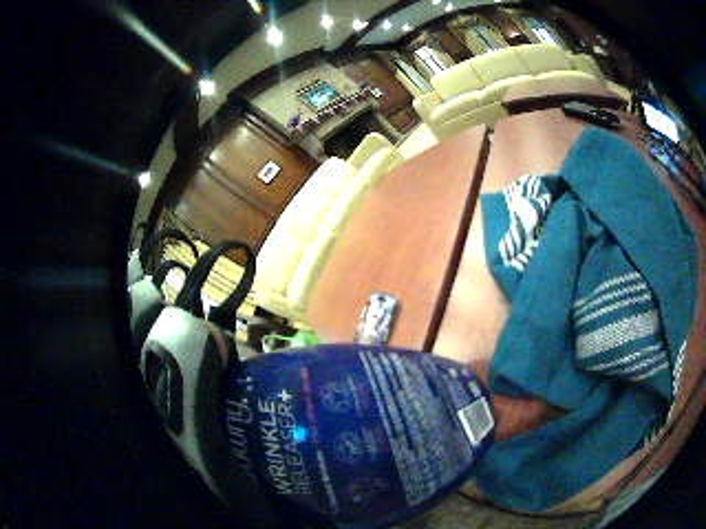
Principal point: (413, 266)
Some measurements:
What distance is the spot at pixel (292, 133) from the camera at?

192.2 centimeters

i need the depth for the spot at pixel (464, 115)

116.0 centimeters

how far away is the spot at pixel (464, 115) from the spot at pixel (307, 217)

165.6 centimeters

For this image, is the camera closer to the spot at pixel (307, 217) or not, when compared with the spot at pixel (340, 261)?

no

Relative to the camera, is the spot at pixel (279, 239) farther off than the spot at pixel (393, 261)?

yes

How far from the camera would you say the spot at pixel (343, 289) is?

50.4 centimeters

What's the distance between the spot at pixel (340, 261) and the spot at pixel (343, 289)?

17.9 centimeters

Taking depth into account, what's the distance between the spot at pixel (292, 133) and the spot at pixel (279, 239)?

216.4 centimeters

